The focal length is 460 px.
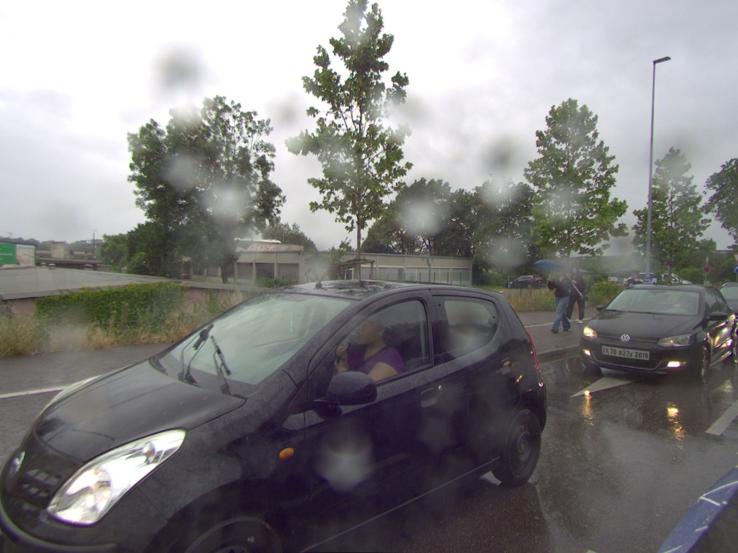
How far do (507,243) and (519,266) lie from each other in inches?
173

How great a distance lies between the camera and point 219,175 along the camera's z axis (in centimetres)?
3302

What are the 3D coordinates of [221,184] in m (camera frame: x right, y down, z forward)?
(-10.86, -6.49, 33.07)

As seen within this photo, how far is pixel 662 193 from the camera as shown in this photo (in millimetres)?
29597

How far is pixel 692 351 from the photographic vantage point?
657 centimetres

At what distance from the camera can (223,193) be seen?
117 feet

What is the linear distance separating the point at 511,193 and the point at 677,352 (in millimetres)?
61072

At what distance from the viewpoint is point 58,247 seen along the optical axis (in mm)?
56972

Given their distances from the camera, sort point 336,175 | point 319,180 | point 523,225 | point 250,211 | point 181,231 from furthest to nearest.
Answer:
point 523,225
point 250,211
point 181,231
point 319,180
point 336,175

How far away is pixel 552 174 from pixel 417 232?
53.8 m

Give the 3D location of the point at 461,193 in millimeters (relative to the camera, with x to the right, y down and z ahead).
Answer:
(14110, -12226, 70760)

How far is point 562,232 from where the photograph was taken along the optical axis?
20102mm

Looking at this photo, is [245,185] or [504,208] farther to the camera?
[504,208]

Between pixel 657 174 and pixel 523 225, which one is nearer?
pixel 657 174

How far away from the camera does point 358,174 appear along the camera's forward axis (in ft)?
36.1

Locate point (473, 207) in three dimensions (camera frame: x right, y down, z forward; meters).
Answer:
(16.84, -10.89, 75.14)

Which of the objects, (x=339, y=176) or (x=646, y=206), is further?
(x=646, y=206)

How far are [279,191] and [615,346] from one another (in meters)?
33.9

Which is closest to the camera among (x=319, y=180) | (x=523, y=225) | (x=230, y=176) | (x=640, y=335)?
(x=640, y=335)

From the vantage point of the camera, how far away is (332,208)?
12319 mm

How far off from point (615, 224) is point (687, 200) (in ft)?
43.1

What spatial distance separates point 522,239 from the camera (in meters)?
60.7

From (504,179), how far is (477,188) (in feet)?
12.9
